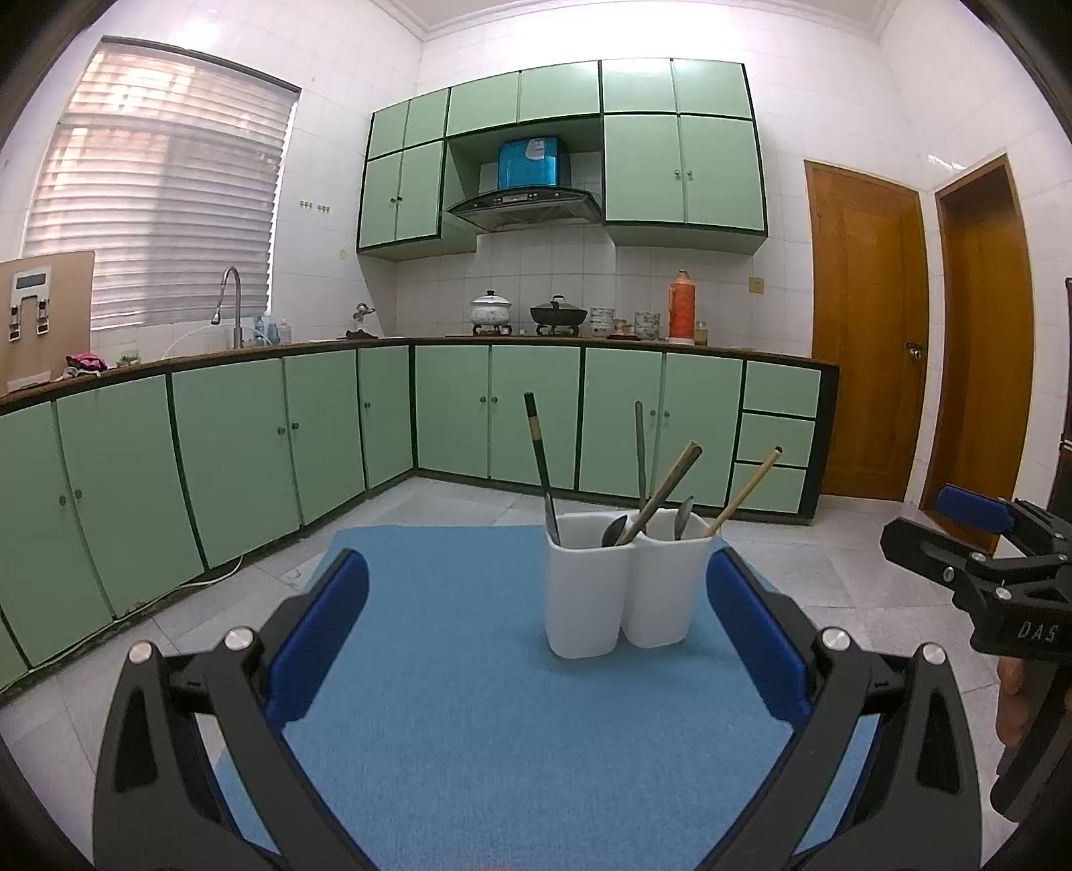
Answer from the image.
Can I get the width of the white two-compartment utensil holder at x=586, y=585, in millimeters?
71 millimeters
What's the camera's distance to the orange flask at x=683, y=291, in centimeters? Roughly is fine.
170 centimeters
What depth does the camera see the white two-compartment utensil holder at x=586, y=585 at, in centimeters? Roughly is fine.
33 centimeters
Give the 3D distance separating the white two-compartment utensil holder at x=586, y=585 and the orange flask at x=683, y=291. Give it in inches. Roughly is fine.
67 inches
